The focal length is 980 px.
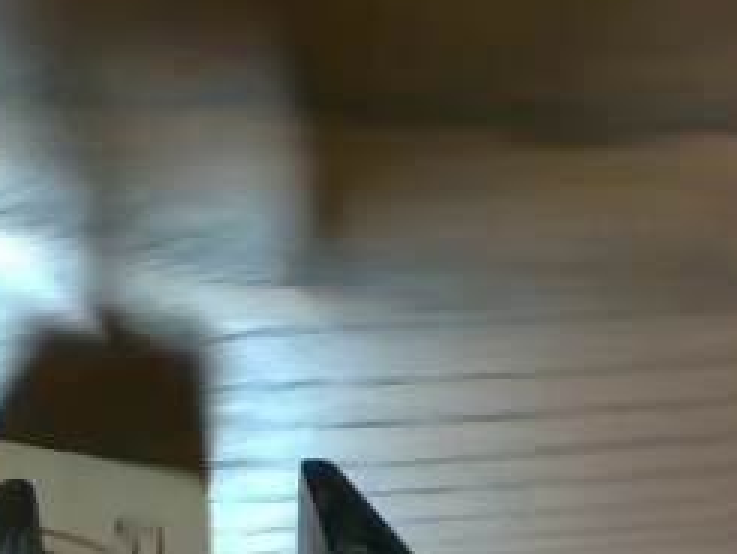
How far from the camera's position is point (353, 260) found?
11.4 centimetres

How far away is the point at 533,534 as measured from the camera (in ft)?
0.45

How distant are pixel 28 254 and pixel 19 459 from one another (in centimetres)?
2.7

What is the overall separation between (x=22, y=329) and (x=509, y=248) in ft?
0.19

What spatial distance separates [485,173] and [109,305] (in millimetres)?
45

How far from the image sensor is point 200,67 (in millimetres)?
101

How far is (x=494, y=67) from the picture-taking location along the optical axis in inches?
4.21

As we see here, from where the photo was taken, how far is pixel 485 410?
0.413 feet

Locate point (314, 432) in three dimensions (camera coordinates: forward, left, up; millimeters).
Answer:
(124, 7, -19)

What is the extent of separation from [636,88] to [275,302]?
0.04 m

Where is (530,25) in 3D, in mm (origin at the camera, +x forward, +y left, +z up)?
(105, -16, 26)

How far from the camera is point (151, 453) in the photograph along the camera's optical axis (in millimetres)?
121

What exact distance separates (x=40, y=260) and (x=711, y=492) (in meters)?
0.09

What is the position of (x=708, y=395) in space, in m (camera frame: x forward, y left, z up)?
(0.130, -0.039, -0.014)

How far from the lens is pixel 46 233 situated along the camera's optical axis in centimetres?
10.6

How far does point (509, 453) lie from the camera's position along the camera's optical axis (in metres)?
0.13

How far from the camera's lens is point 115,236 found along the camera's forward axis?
0.11m

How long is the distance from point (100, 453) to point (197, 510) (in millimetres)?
14
